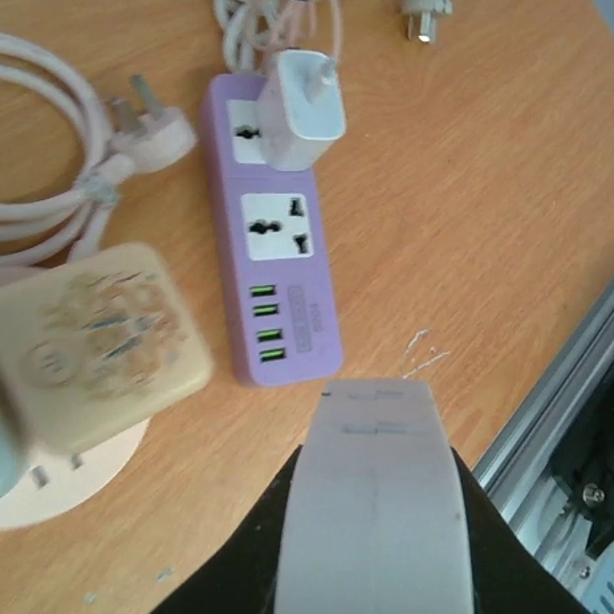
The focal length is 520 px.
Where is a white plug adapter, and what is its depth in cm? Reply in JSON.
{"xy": [300, 102], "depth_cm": 22.8}
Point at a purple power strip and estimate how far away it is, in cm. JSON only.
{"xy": [273, 252], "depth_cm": 25.5}
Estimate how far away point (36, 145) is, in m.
0.241
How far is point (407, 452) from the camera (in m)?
0.066
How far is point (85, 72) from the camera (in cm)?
25.7
